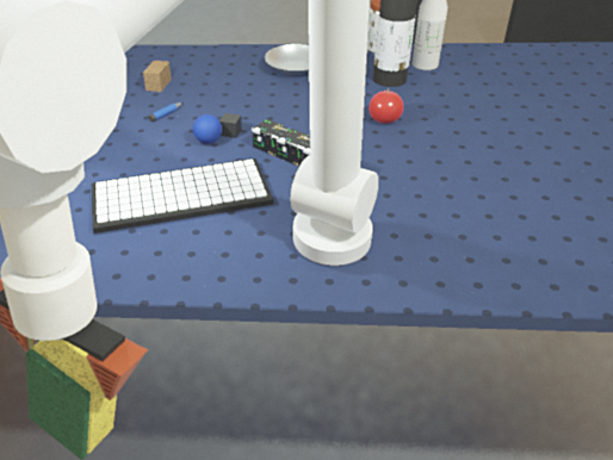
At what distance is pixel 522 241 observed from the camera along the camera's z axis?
0.98 metres

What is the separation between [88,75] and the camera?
12.50 inches

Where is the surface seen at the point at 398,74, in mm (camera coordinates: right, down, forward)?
(203, -344, 1352)

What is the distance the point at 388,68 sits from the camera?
52.83 inches

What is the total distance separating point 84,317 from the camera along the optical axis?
0.42 meters

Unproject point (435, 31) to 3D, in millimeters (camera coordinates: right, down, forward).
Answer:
(289, -447, 1381)

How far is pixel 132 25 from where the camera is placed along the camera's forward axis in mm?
358

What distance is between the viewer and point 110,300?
853 millimetres

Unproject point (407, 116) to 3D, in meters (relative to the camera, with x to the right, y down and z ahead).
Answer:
(0.207, -0.235, 1.271)

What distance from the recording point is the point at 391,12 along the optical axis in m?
1.26

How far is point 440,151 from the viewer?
1169 millimetres

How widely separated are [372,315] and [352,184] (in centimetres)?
18.3

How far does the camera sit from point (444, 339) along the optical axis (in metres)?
1.62
